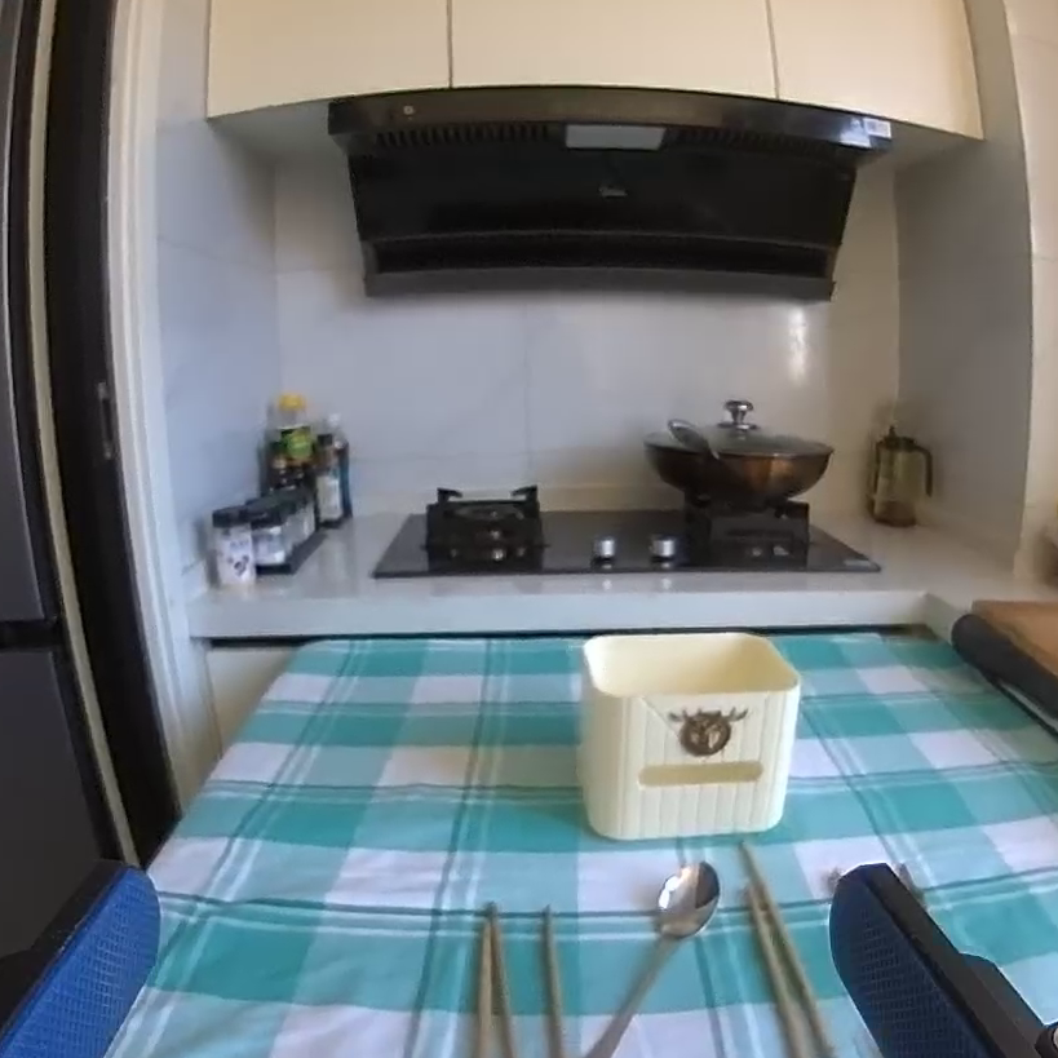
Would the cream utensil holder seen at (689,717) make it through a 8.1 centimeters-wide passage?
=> no
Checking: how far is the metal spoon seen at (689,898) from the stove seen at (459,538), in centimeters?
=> 82.5 centimeters
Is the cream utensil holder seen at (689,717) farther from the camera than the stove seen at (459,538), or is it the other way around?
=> the stove
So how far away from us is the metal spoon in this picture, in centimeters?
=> 51.0 centimeters
